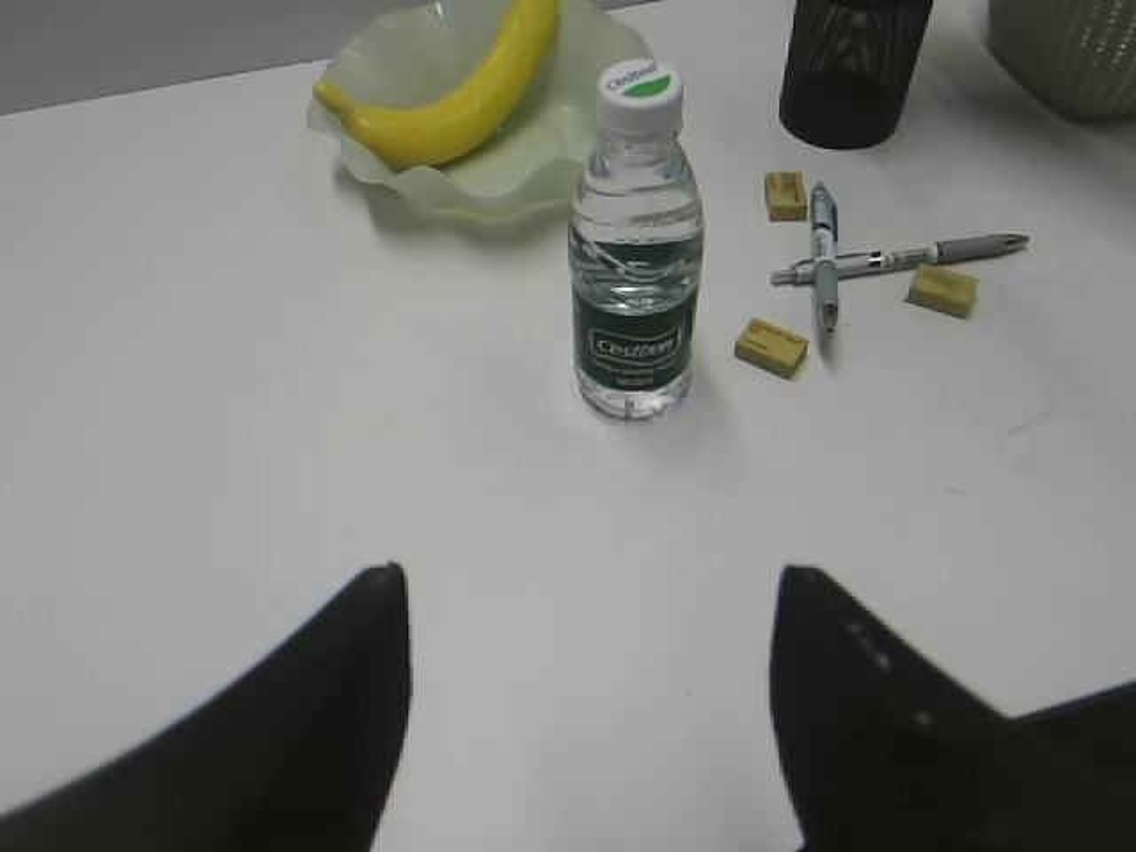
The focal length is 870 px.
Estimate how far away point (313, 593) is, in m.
0.383
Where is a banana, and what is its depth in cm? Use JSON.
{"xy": [432, 134], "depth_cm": 54.5}
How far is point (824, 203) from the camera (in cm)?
50.9
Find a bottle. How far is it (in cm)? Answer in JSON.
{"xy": [636, 208], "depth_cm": 34.2}
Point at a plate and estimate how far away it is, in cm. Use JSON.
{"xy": [419, 52], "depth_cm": 59.9}
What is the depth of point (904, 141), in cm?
56.7
